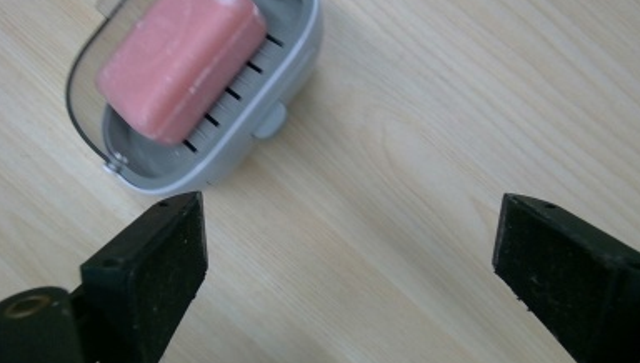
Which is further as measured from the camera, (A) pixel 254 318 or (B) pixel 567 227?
(A) pixel 254 318

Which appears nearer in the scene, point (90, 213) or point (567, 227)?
point (567, 227)

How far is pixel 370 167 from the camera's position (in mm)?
216

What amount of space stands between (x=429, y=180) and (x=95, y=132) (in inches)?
7.17

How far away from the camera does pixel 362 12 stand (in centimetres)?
22.0

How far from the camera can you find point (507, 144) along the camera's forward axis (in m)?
0.216

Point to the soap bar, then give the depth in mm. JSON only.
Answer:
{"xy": [179, 59], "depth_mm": 157}

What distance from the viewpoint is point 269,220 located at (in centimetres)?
21.6

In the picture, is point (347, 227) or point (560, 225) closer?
point (560, 225)

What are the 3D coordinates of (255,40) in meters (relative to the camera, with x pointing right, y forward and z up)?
(-0.030, 0.170, 0.066)

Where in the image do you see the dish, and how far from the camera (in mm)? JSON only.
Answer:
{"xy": [287, 67], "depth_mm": 174}

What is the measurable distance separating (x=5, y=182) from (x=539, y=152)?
321 millimetres

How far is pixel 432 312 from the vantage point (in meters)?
0.213

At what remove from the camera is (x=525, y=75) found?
21.8 centimetres

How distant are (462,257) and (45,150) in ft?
0.848

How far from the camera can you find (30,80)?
22.0cm

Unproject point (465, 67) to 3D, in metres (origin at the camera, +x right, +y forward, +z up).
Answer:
(0.088, 0.218, 0.069)

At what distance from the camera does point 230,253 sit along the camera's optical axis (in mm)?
215
